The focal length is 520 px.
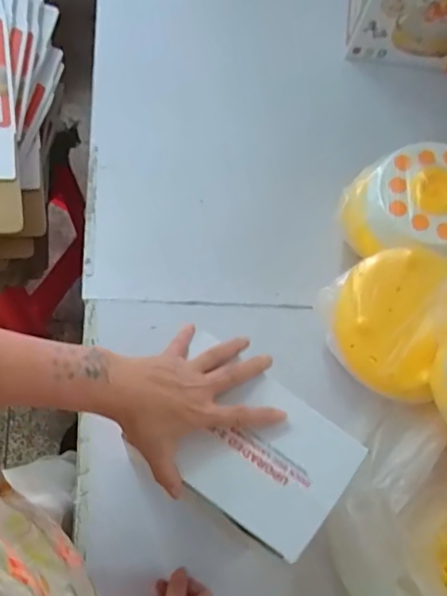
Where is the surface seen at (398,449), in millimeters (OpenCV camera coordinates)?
(205, 184, 620)

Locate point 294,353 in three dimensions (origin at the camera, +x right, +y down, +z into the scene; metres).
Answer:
(0.090, 0.080, 0.704)

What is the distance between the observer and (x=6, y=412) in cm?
133.6

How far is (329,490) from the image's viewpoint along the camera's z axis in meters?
0.463

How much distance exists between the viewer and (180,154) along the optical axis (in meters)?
1.127

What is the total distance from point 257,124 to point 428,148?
0.445 meters

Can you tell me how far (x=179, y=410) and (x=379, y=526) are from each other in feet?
1.112

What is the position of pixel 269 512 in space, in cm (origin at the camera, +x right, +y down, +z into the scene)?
(4.2, 19.6, 45.1)

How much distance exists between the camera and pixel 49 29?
36.34 inches

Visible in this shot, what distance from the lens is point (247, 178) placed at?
46.07 inches

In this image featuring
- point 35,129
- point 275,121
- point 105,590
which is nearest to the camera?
point 105,590

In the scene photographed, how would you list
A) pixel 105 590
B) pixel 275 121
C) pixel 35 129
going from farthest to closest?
pixel 275 121 > pixel 35 129 > pixel 105 590

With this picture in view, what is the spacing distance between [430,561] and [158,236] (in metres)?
0.841

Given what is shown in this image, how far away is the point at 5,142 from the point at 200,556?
630mm

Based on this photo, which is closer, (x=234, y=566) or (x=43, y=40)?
(x=234, y=566)

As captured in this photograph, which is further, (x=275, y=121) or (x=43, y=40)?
(x=275, y=121)

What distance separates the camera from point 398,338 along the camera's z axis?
25.43 inches

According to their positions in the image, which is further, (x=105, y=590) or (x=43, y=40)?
(x=43, y=40)

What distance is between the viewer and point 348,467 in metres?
0.477

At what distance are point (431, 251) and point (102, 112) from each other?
2.164 feet

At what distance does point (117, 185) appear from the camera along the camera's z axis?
3.702 ft

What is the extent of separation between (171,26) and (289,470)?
2.749 feet

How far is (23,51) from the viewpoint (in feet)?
2.836
